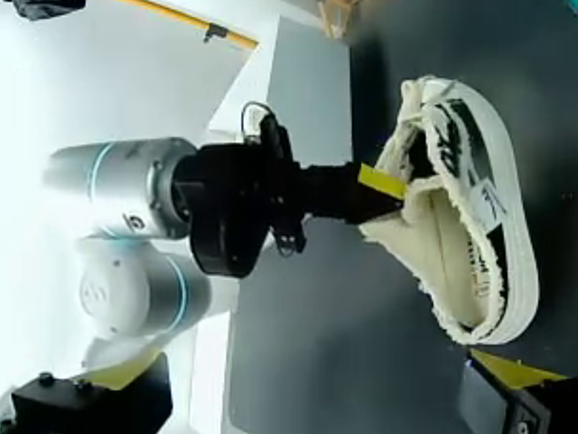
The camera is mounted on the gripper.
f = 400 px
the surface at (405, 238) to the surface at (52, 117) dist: 1.71m.
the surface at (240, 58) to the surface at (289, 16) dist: 0.49m.
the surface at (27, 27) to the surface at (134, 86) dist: 0.70m.
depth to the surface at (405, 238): 0.31m.
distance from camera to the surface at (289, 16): 2.17m.
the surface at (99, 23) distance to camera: 1.68m.
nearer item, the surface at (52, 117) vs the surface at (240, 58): The surface at (52, 117).
